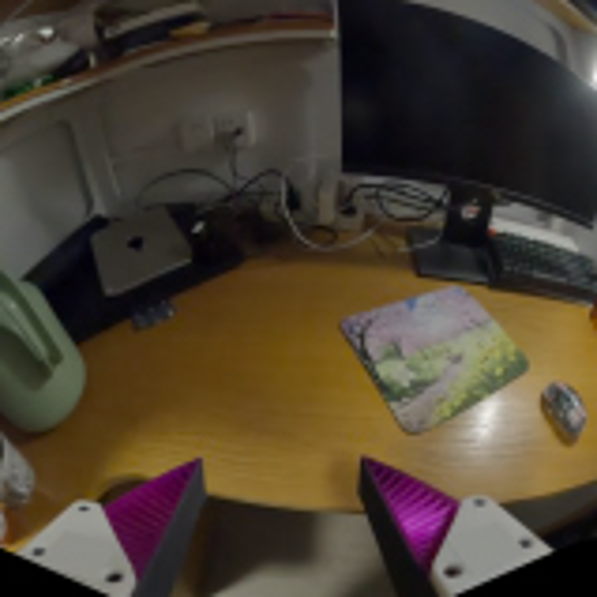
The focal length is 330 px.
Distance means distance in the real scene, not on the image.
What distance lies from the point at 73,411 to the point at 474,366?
23.86 inches

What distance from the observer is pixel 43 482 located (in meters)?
0.287

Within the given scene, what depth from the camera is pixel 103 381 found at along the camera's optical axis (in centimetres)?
42.5

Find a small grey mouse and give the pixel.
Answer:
(561, 407)

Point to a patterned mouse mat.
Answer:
(437, 354)

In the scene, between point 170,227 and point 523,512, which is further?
point 523,512

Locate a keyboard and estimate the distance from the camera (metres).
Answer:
[520, 260], 0.557 metres

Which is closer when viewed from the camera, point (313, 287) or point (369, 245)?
point (313, 287)

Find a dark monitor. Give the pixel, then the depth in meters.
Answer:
[456, 110], 0.411 meters

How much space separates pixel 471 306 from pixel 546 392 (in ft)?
0.693

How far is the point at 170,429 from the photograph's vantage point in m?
0.369

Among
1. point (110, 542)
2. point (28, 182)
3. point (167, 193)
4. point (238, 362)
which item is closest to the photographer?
point (110, 542)

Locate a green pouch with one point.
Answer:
(13, 343)

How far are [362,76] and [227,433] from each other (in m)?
0.538

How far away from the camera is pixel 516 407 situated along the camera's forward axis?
377 mm

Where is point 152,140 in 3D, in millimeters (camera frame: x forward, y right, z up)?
(718, -366, 422)

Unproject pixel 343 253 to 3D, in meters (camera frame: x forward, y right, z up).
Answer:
(0.660, 0.091, 0.093)

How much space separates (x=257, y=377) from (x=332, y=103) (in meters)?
0.597

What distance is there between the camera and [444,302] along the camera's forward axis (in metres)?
0.544

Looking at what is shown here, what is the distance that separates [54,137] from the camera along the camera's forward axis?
0.579m

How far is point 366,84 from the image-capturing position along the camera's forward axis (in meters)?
0.414

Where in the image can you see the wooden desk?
[238,354]

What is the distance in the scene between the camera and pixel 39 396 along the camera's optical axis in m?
0.301
